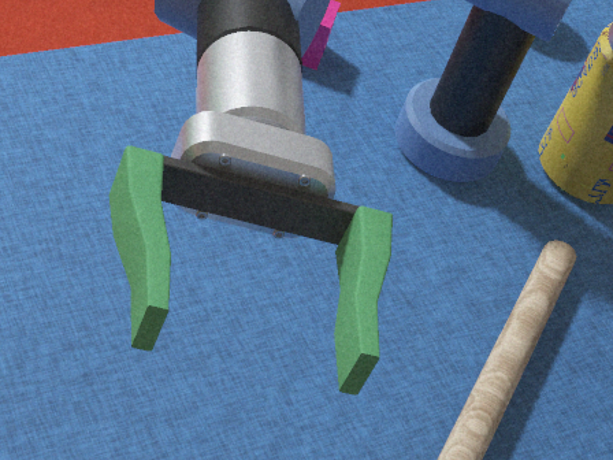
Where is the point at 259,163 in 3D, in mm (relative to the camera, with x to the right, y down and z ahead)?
(-19, -27, 494)

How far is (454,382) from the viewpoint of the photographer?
2.683 ft

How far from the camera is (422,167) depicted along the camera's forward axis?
0.934 meters

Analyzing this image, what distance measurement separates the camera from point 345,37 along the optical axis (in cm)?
102.0

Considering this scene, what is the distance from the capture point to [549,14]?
816 mm

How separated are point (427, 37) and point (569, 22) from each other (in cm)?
15.1

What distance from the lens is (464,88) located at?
893mm

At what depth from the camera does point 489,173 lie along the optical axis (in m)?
0.950

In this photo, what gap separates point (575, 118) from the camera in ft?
3.028

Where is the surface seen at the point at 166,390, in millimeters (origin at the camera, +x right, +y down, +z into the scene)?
(-87, 100, 759)

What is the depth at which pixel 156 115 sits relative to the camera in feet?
2.982

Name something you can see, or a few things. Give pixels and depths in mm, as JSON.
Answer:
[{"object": "hammer", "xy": [464, 451], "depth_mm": 753}]
